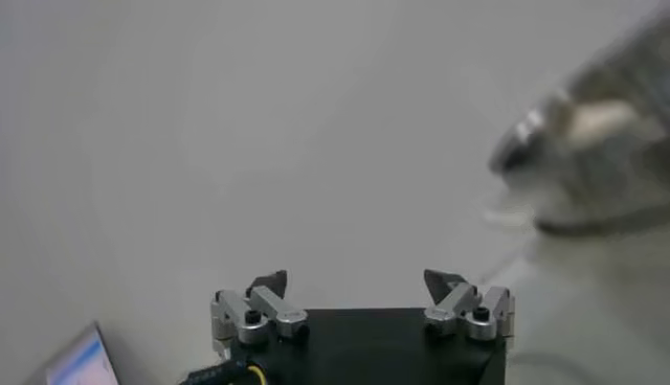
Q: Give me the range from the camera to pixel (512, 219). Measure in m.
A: 0.289
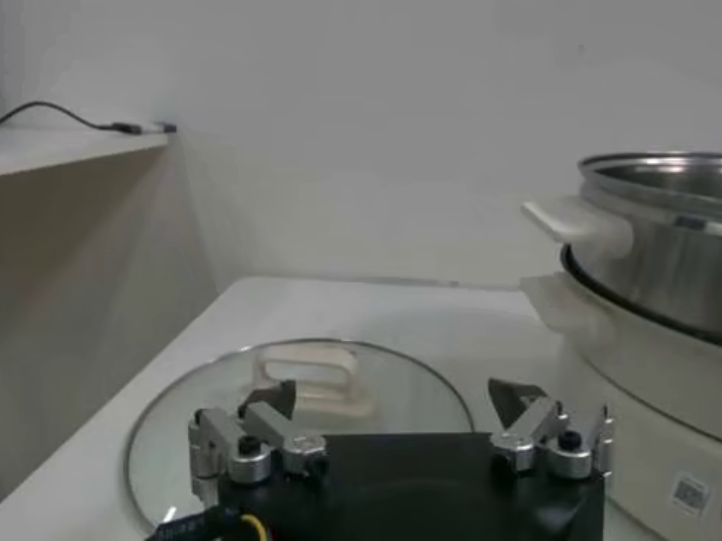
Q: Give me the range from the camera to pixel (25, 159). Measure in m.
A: 0.447
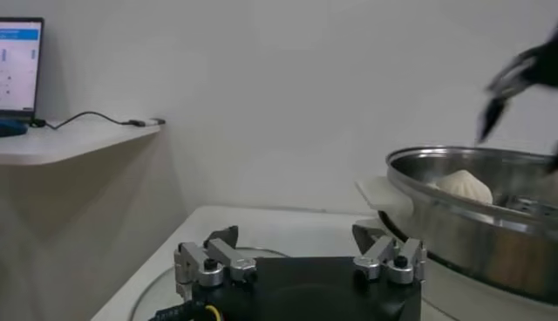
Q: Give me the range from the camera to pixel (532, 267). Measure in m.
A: 0.227
